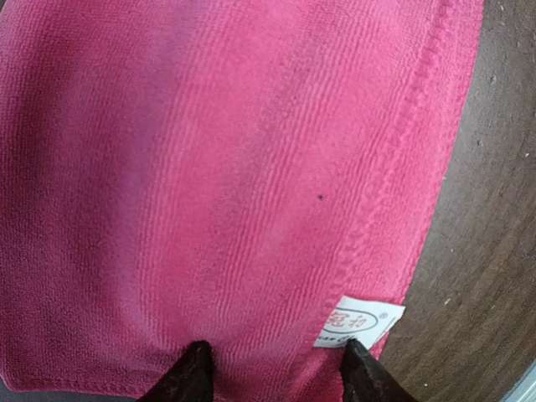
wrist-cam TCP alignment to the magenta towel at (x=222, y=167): Left 1.6 centimeters, up 6.6 centimeters.
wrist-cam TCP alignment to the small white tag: Right 2.9 centimeters, up 1.5 centimeters.
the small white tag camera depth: 9.0 centimeters.
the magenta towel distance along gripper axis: 1.0 centimeters.
